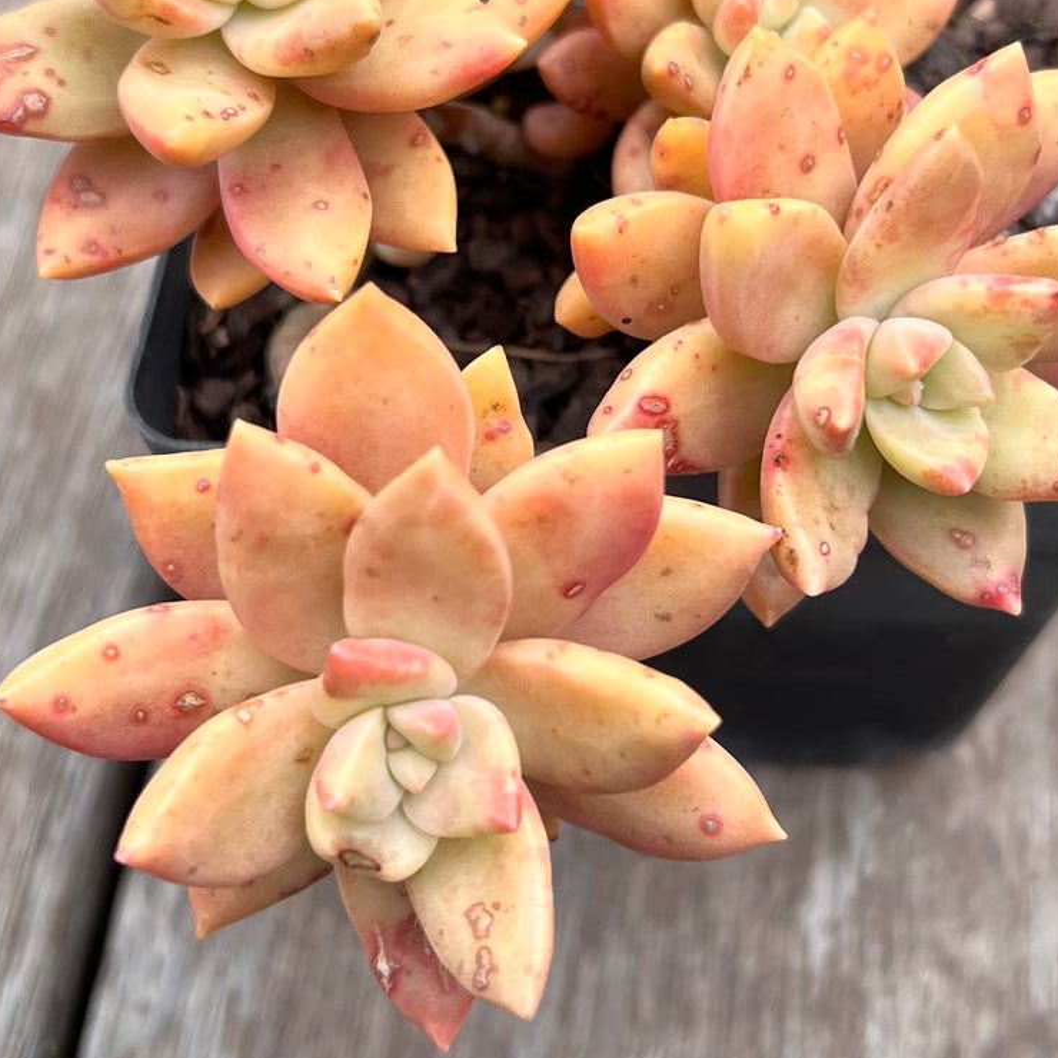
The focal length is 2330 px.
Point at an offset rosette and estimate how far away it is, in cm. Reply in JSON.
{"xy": [411, 664], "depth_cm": 15.3}
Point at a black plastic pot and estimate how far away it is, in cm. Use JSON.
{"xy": [887, 615], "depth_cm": 19.5}
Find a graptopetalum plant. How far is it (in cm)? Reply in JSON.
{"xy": [718, 240], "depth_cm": 16.4}
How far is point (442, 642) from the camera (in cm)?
15.7
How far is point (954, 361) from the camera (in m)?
0.167
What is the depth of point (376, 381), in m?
0.159
